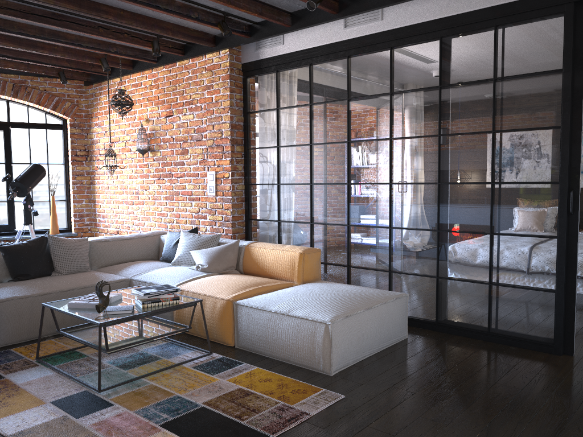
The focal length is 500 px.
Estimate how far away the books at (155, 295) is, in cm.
340.1
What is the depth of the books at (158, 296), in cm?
342.1
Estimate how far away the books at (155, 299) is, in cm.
340.2
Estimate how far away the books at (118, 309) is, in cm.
317.3
